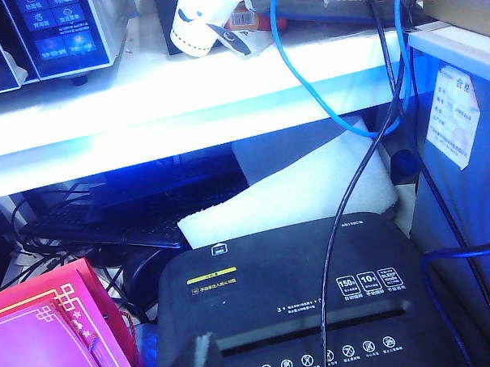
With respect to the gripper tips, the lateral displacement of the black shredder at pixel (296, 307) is 0.07 m to the right.
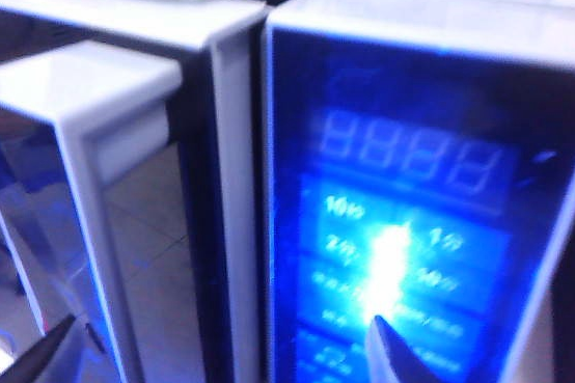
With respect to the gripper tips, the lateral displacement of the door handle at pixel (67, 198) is 0.03 m to the left.
